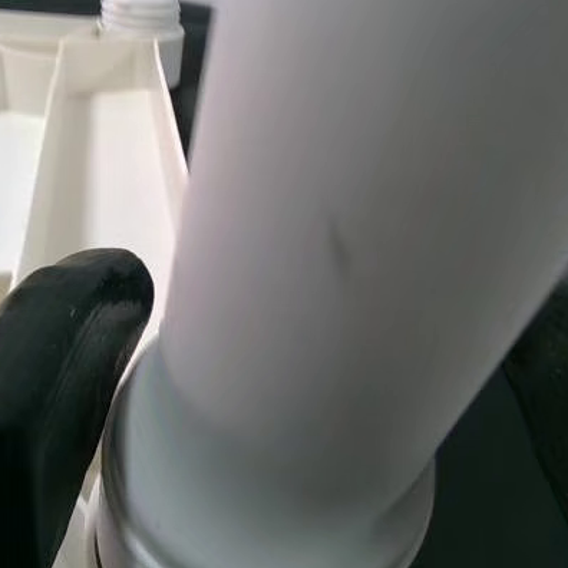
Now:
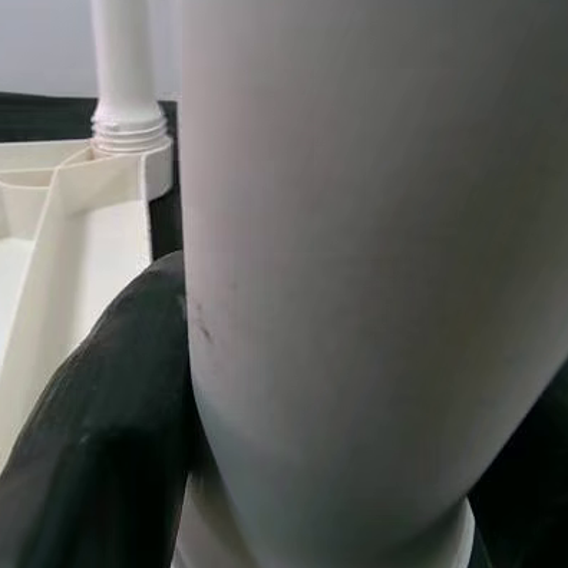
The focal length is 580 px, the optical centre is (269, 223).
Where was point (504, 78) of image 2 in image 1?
out of view
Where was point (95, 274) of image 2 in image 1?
[104, 162]
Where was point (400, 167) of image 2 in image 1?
out of view
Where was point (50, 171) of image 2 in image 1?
[56, 44]
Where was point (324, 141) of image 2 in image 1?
out of view
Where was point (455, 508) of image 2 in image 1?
on the gripper
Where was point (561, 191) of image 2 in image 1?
out of view
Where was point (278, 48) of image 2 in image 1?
out of view
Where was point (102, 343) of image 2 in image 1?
on the gripper
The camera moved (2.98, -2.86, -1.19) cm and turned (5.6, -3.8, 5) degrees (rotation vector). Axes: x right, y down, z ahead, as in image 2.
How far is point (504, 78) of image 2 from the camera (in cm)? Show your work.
Same point in image 1: out of view, so can't triangulate
Depth by eye ≈ 4.3 cm
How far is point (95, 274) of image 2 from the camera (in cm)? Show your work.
Same point in image 1: (104, 162)
Lens distortion: small
Without the rotation = (104, 162) rotated by (-5.6, 3.8, -5) degrees = (143, 232)
Parallax in x = 143 - 95 = 48 px
Pixels from centre = 143 - 269 = -126 px
Depth = (focal length × move right - pixels from centre × move ahead) / parallax = (580 × 2.98 - (-126) × (-1.19)) / 48 = (1728.4 - 149.94) / 48 = 1578.46 / 48 = 32.9 cm
